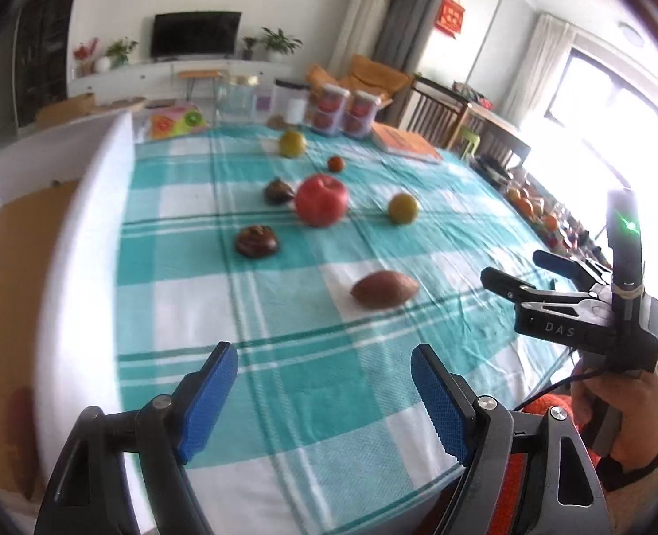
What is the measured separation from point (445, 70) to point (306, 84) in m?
2.55

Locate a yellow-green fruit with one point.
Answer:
(402, 207)

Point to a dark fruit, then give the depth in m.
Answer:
[255, 242], 0.273 m

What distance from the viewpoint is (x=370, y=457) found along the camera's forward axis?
0.593ft

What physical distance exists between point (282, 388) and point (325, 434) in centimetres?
5.1

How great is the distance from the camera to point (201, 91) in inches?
79.89

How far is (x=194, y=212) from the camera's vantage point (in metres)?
0.31

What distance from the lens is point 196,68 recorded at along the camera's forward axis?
1.83 m

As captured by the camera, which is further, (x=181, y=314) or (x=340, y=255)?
(x=340, y=255)

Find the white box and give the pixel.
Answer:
[77, 255]

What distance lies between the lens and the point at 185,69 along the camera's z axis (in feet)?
5.87

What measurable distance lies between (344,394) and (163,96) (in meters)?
2.89

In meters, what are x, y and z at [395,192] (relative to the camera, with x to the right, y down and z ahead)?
(0.123, -0.140, 0.486)

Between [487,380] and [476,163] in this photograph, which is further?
[476,163]

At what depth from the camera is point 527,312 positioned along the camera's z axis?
0.416 ft

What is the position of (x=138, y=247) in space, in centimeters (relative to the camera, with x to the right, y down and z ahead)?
(-21.1, -2.3, 25.0)

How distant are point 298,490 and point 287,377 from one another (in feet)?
0.31

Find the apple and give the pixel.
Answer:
(321,199)

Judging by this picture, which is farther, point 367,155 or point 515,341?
point 367,155

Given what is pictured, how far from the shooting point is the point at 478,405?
0.07 metres

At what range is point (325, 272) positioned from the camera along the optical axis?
30.2 cm
